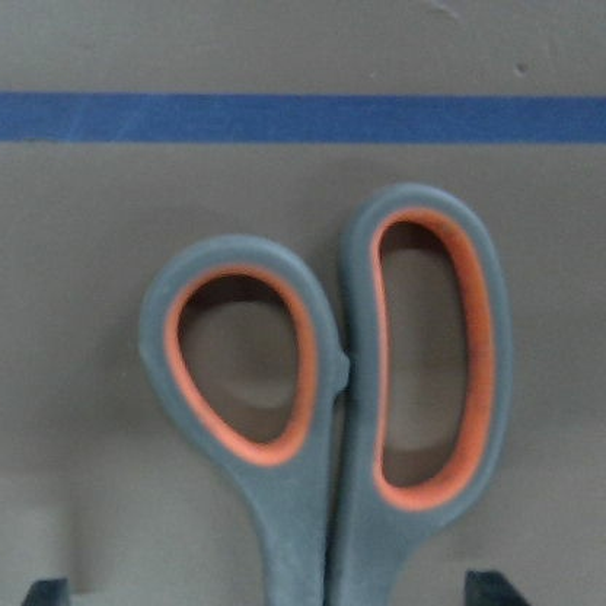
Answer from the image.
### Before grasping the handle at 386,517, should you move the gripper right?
yep

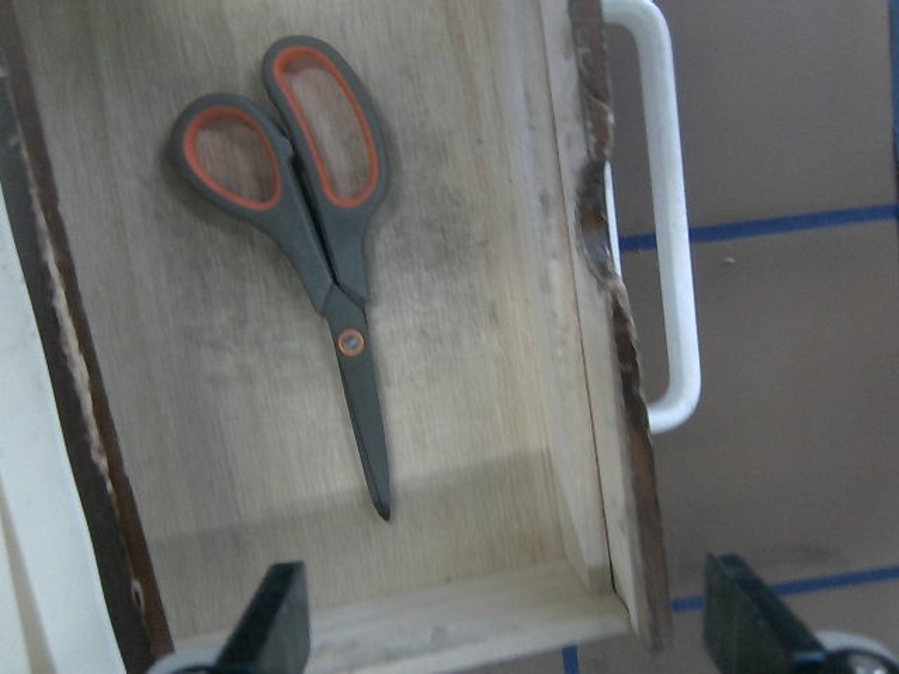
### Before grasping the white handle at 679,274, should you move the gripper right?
yep

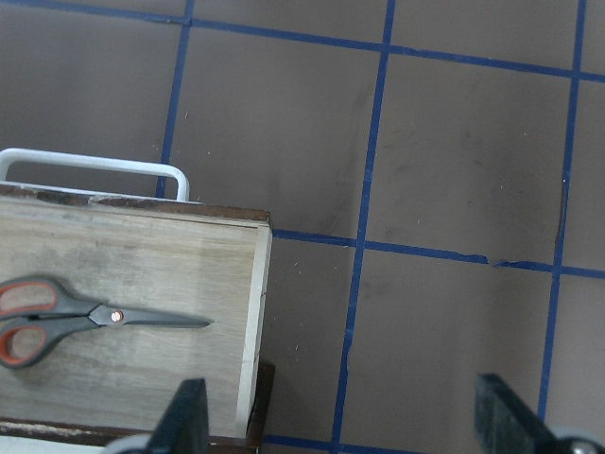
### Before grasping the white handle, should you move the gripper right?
nope

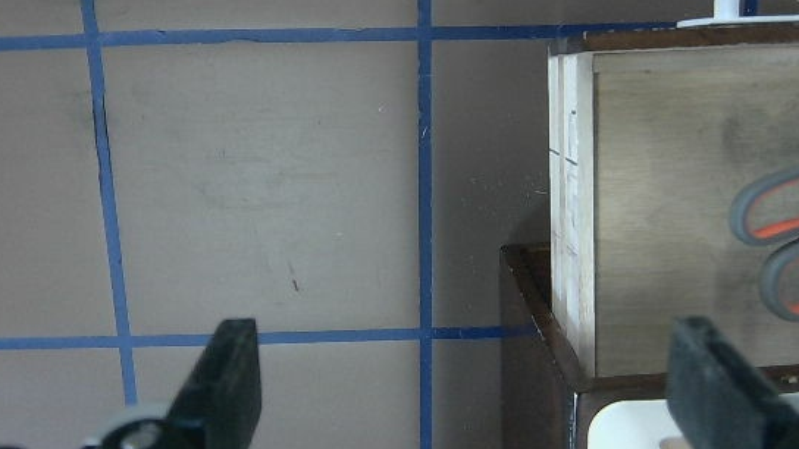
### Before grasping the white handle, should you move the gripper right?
yep

